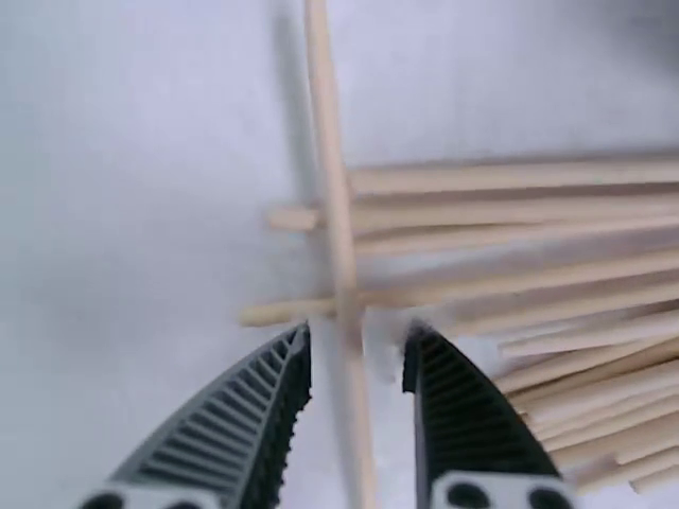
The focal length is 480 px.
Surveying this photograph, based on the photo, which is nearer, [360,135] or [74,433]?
[360,135]

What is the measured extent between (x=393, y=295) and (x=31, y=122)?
0.11 m

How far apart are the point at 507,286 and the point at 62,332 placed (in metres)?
0.13

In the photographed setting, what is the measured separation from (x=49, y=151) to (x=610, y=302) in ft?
0.51

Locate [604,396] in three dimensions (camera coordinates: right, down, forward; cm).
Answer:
(7.7, 4.1, 14.1)

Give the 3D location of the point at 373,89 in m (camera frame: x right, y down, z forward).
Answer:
(0.008, -0.041, 0.118)

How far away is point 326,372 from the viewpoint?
147 mm

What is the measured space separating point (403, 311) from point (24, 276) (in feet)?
0.36

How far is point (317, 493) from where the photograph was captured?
0.16 m

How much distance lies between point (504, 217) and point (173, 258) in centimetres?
9.1

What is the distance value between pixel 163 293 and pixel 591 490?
14.7cm

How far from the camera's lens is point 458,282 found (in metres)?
0.13

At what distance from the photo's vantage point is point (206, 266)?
136 mm

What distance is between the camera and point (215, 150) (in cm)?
12.5

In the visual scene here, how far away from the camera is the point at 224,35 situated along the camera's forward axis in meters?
0.12

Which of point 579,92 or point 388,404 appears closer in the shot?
point 579,92

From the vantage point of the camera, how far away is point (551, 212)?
4.93 inches

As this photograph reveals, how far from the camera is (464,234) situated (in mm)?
128

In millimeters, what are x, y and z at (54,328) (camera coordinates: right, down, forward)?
(-85, 22, 144)

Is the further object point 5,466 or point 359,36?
point 5,466

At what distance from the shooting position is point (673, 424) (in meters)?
0.14
